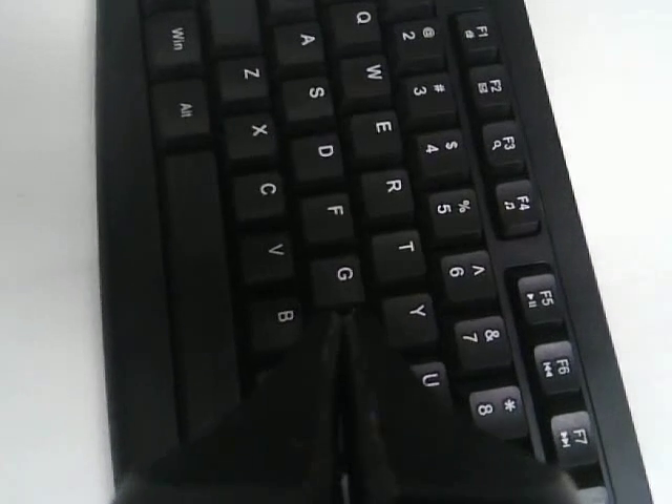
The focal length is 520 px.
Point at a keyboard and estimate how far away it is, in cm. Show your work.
Pixel: (316, 156)
Edge pixels: (100, 252), (587, 252)
Span in the image = 587 - 100 = 487 px
Physical span: about 14.6 cm
Depth = focal length * physical span / span in the image = 520 * 14.6 / 487 = 15.6 cm
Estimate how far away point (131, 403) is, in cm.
14.5
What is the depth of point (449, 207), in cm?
15.5
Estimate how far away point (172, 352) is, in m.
0.15
